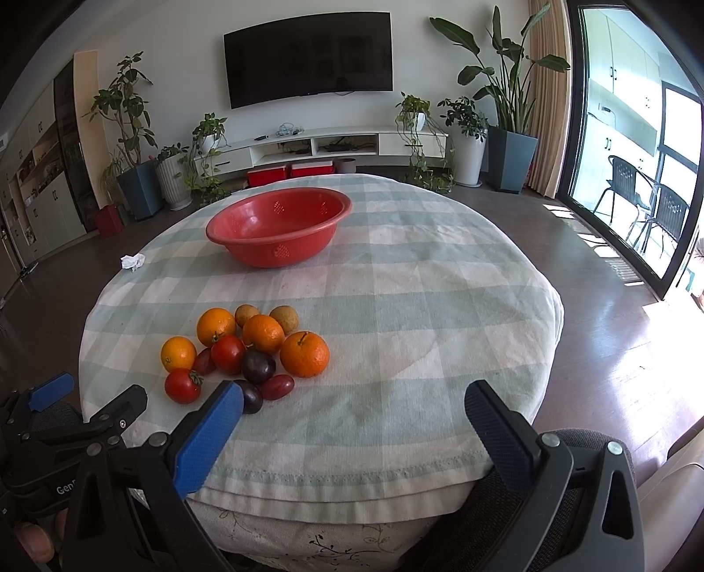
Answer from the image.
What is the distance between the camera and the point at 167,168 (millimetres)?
Approximately 1675 millimetres
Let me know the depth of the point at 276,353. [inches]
Approximately 8.7 inches
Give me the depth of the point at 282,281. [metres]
Approximately 0.309 metres
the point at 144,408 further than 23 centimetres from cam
No
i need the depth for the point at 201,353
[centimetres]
Approximately 21.5 centimetres
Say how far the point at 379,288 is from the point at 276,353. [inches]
Approximately 5.1 inches
